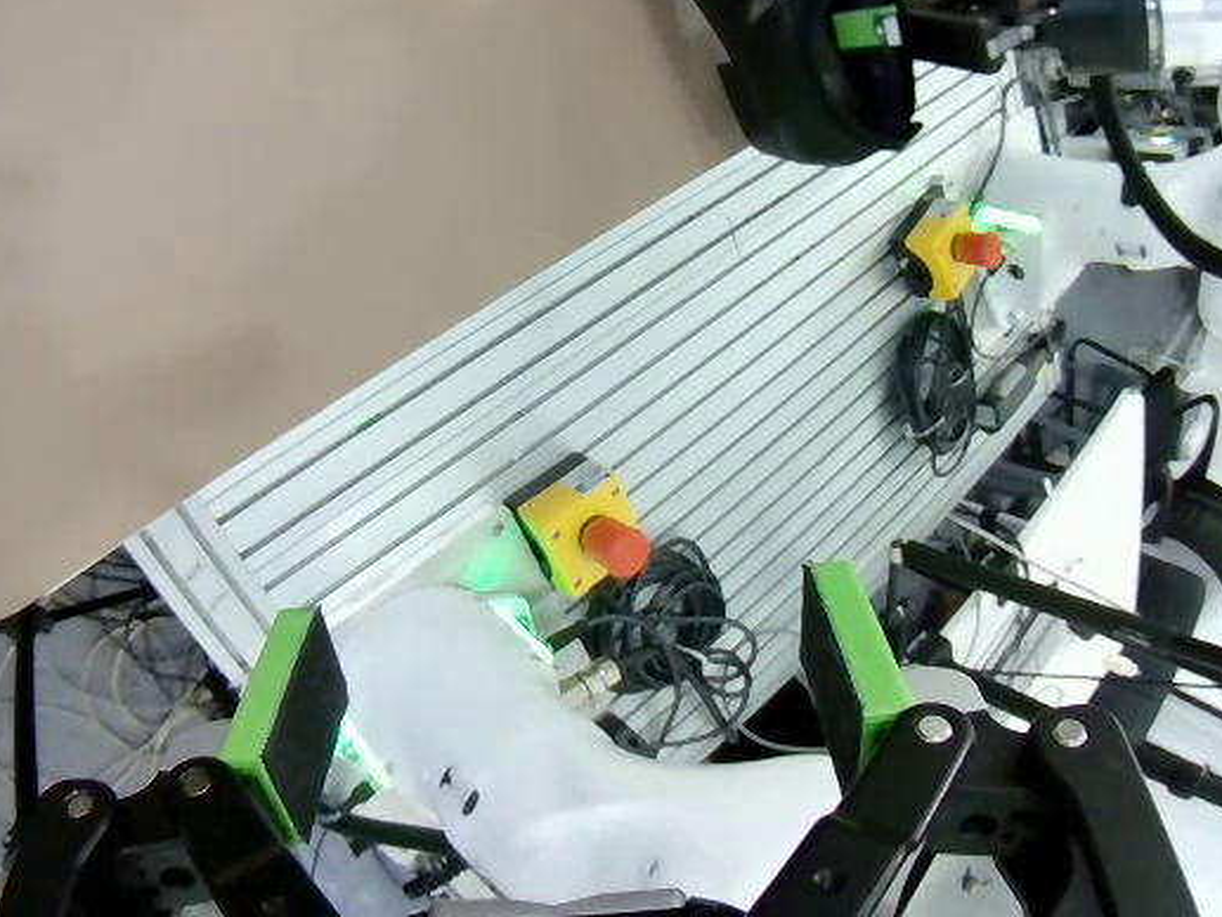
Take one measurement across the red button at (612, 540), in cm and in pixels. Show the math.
True size ≈ 5.1 cm
Edge pixels: (588, 521), (643, 566)
Size in pixels = sqrt((643 - 588)^2 + (566 - 521)^2) = 71 px
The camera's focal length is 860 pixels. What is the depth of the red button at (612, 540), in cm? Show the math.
Depth = focal length * true size / size in pixels = 860 * 5.1 / 71 = 61.8 cm
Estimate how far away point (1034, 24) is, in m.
0.367
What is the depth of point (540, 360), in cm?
64.5
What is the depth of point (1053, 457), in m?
2.446
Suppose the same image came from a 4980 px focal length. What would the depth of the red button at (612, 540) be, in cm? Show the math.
Depth = focal length * true size / size in pixels = 4980 * 5.1 / 71 = 357.7 cm
